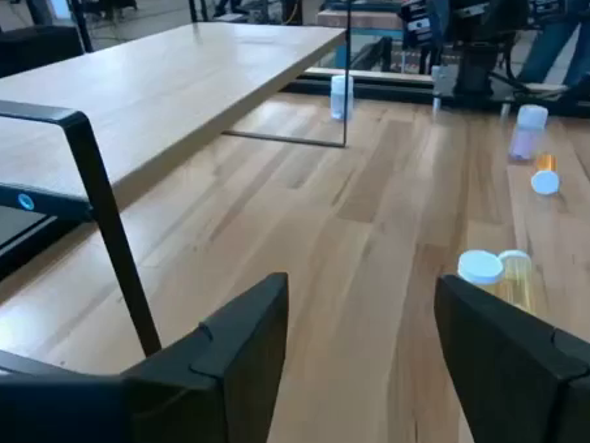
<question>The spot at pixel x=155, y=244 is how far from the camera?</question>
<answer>About 39.1 cm</answer>
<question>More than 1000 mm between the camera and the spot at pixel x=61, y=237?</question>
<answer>Nope</answer>
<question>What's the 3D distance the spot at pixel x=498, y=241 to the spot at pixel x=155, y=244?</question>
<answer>About 30.9 cm</answer>
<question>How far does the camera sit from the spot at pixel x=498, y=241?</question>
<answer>About 36.5 cm</answer>
